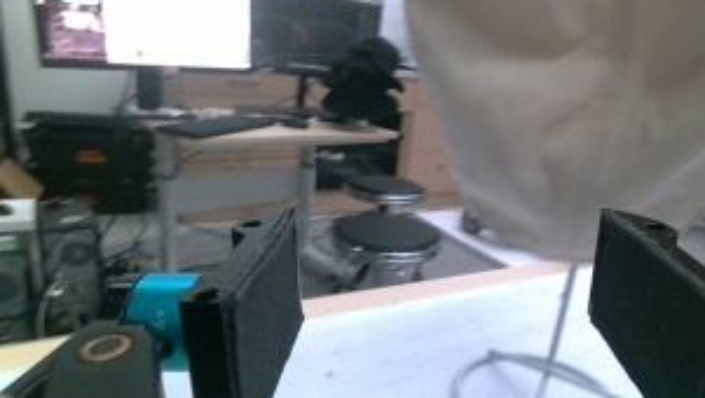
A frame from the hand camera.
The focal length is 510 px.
Query: How far is it from pixel (523, 92) over to the large lit monitor screen at (144, 3)?
A) 0.99 metres
B) 1.53 metres
C) 0.42 metres
D) 0.65 metres
Result: B) 1.53 metres
Query: Which is nearer in depth, pixel (43, 120) or the large lit monitor screen at (144, 3)?
A) pixel (43, 120)
B) the large lit monitor screen at (144, 3)
Result: B) the large lit monitor screen at (144, 3)
Query: Say which is more distant from the camera: pixel (462, 258) or pixel (523, 92).
A) pixel (523, 92)
B) pixel (462, 258)
Result: B) pixel (462, 258)
Query: which is deeper pixel (172, 52) or pixel (350, 115)
A) pixel (172, 52)
B) pixel (350, 115)
Result: B) pixel (350, 115)
Query: When you look at this picture and think about how far things are from the camera, which would you say is nearer, pixel (218, 45) or pixel (73, 167)?
A) pixel (218, 45)
B) pixel (73, 167)
Result: A) pixel (218, 45)
